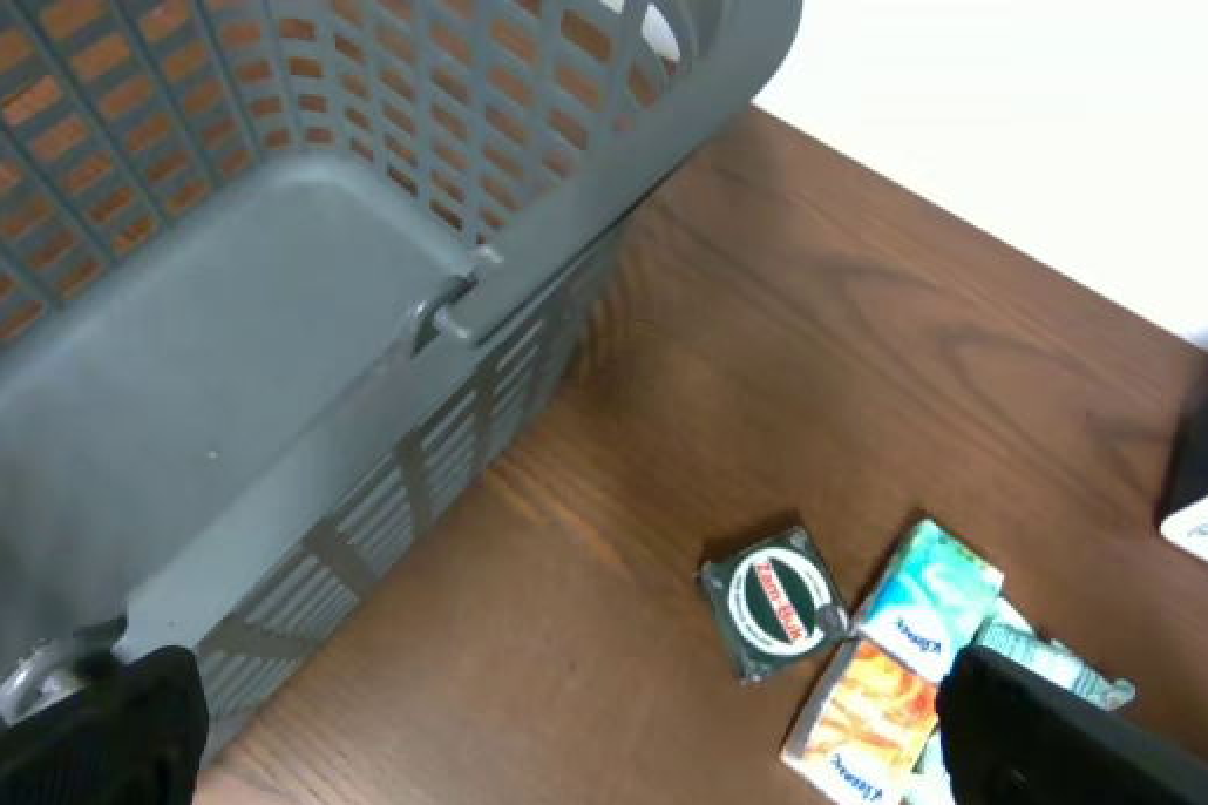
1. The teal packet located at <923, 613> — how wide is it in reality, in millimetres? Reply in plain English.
Close to 52 millimeters.
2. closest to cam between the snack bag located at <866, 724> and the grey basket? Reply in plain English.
I'd say the snack bag.
